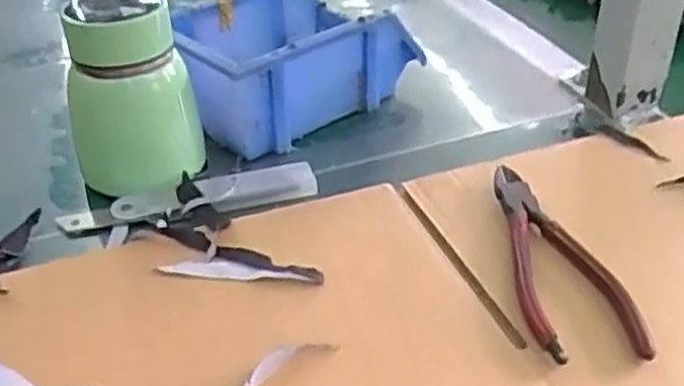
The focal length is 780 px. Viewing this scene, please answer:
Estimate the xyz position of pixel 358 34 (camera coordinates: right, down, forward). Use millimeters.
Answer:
(12, -112, 553)

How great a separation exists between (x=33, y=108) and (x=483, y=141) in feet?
1.151

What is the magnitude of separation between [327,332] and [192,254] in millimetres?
97

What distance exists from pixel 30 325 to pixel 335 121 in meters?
0.272

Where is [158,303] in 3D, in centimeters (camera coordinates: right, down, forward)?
(-9.5, 5.7, 40.6)

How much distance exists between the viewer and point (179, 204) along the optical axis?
1.598 feet

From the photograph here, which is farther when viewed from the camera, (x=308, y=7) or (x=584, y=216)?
(x=308, y=7)

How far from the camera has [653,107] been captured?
1.889ft

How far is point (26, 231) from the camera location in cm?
48.4

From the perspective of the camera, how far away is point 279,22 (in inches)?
25.67

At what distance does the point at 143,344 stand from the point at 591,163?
0.998ft

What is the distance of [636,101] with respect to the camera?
0.569 meters

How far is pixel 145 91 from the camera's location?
19.50 inches

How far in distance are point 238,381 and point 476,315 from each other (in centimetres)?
12.7

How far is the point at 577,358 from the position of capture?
1.223 ft

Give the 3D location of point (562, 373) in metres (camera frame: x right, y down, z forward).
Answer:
(0.104, 0.085, 0.367)

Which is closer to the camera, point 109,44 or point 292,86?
point 109,44

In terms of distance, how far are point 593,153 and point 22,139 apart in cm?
41.6

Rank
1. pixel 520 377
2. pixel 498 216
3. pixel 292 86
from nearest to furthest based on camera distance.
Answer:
1. pixel 520 377
2. pixel 498 216
3. pixel 292 86

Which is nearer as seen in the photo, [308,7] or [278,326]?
[278,326]

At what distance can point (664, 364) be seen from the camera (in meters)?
0.369

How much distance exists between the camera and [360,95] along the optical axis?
1.932 ft

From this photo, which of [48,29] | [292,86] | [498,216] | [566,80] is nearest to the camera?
[498,216]
